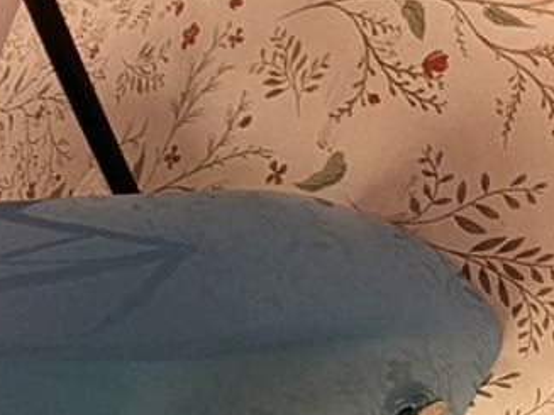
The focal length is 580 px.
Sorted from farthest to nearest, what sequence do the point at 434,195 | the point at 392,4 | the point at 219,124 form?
the point at 219,124
the point at 392,4
the point at 434,195

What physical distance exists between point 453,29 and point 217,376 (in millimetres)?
174

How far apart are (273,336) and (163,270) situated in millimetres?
27

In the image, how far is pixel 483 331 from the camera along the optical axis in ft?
0.541

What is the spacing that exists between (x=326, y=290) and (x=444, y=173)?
9.6cm

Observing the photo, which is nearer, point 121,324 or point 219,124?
point 121,324

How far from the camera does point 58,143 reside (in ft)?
1.437

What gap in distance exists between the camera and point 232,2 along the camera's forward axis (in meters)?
0.322

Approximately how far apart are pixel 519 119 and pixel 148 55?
0.848ft

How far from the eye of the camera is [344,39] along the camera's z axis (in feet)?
0.842

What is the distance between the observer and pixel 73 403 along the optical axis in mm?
95

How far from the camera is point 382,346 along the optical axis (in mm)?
132

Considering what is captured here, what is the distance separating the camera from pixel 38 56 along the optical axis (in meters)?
0.521

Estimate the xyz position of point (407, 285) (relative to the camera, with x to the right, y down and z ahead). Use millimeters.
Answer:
(35, 21, 151)

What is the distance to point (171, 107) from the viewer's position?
0.337 m

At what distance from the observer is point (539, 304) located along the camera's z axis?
0.566 feet

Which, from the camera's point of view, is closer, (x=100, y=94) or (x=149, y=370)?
(x=149, y=370)

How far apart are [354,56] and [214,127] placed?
9.0 centimetres

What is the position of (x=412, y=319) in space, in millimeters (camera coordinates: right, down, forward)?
(34, 28, 140)

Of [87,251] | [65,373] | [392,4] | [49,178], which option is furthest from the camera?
[49,178]

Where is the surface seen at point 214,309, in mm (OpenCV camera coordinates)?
(-13, 20, 114)

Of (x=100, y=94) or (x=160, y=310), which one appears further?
(x=100, y=94)

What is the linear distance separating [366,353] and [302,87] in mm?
165
